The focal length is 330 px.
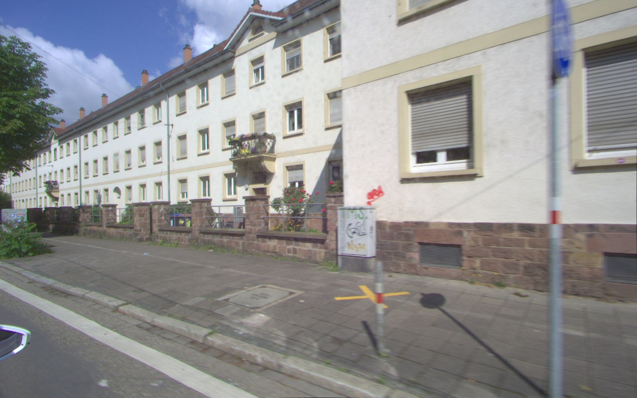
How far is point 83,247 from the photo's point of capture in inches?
481

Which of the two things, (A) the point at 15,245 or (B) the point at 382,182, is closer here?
(B) the point at 382,182

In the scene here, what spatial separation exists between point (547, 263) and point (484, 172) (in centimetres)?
163

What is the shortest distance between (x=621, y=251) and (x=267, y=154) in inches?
559

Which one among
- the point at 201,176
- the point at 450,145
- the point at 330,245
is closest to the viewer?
the point at 450,145

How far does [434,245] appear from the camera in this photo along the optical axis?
19.7 feet

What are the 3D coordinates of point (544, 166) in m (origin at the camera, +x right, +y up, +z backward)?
(3.46, 0.57, -5.01)

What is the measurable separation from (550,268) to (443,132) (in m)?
2.76

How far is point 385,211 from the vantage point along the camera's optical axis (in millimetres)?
6640

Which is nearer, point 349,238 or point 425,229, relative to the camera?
point 425,229

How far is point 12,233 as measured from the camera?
10.7 metres

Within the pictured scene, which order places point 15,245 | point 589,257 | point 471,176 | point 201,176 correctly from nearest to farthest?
point 589,257 < point 471,176 < point 15,245 < point 201,176

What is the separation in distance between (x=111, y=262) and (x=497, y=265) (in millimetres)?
9279

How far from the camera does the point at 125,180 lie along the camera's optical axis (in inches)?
1152

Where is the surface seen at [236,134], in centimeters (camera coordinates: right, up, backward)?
(-485, 396, -1911)

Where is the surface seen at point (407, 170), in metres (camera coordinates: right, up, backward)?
(1.73, 0.65, -6.33)

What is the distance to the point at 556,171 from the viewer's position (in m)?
4.92

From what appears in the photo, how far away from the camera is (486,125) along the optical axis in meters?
5.51

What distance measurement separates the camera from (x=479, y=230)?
217 inches

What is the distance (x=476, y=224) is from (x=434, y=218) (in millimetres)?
739

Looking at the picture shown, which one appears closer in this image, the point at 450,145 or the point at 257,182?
the point at 450,145

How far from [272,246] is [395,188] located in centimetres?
376

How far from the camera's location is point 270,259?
8483 millimetres
